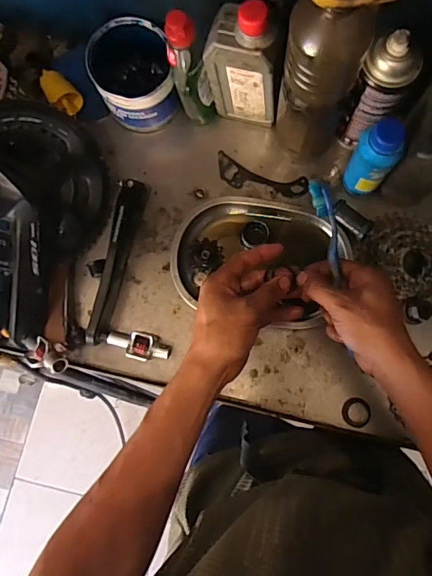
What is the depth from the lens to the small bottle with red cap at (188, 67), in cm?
53.8
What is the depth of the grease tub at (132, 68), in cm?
57.6
